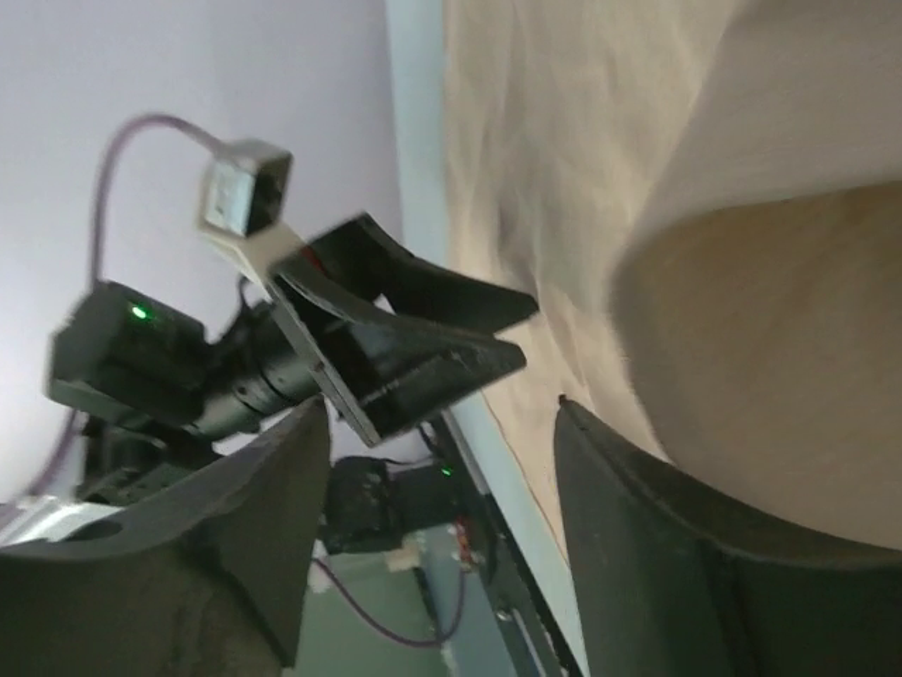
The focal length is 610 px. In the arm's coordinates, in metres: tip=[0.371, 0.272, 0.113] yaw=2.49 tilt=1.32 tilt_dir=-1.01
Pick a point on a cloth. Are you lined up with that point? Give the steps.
Cloth: pixel (630, 140)
Spot straight below the gripper: (778, 349)
Gap right in the image ≈ -0.092 m
Gap up in the image ≈ 0.038 m
Image right, in the arm's axes = (cos(yaw), sin(yaw)) = (cos(2.49), sin(2.49)) = (-0.795, 0.606)
Image up, in the arm's axes = (-sin(yaw), cos(yaw)) = (-0.606, -0.795)
Move = gap right * image right + gap up * image up = -0.092 * (-0.795, 0.606) + 0.038 * (-0.606, -0.795) = (0.050, -0.086) m
Target = tip + move = (0.371, 0.272) + (0.050, -0.086) = (0.421, 0.186) m
Length of the move = sqrt(0.050^2 + (-0.086)^2) = 0.099 m
Lined up (within 0.02 m)? 0.099 >= 0.02, so no
